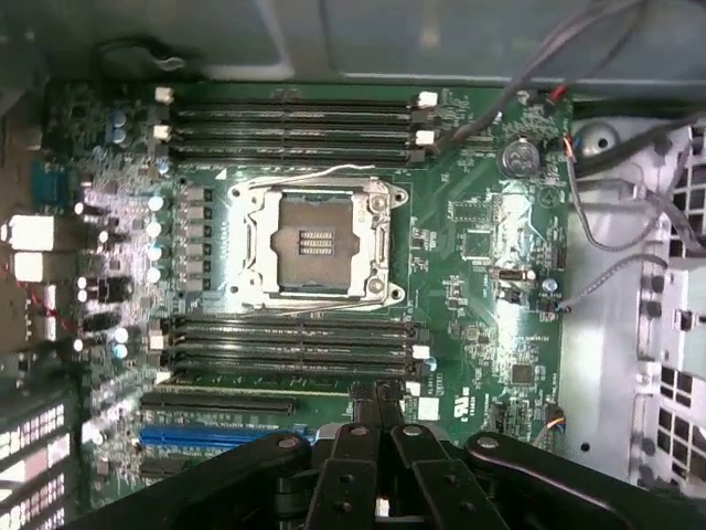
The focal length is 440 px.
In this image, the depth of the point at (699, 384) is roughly 9.0 in.
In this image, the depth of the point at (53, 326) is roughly 9.7 in.
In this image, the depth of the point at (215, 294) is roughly 10.1 in.
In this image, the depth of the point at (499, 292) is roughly 9.9 in.
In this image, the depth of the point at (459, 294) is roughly 9.9 in.
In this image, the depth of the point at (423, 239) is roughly 9.9 in.
